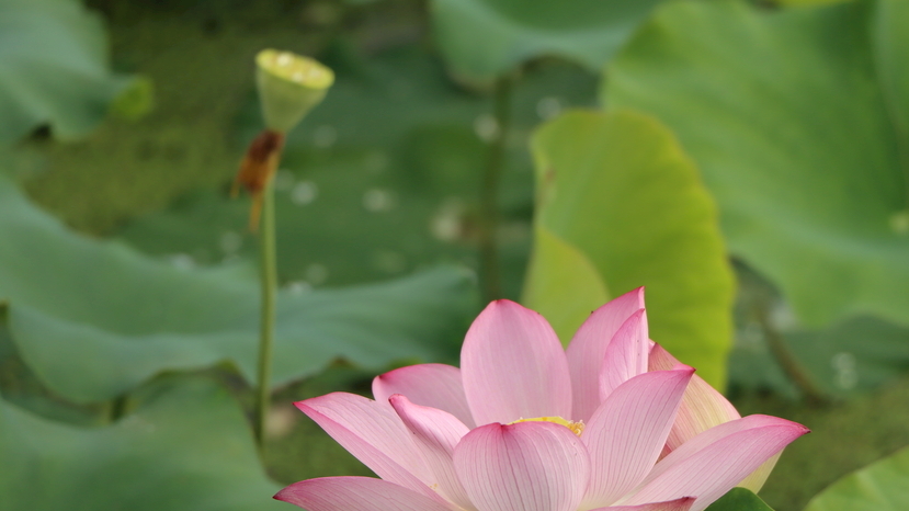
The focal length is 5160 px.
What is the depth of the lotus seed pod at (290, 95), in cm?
266.3
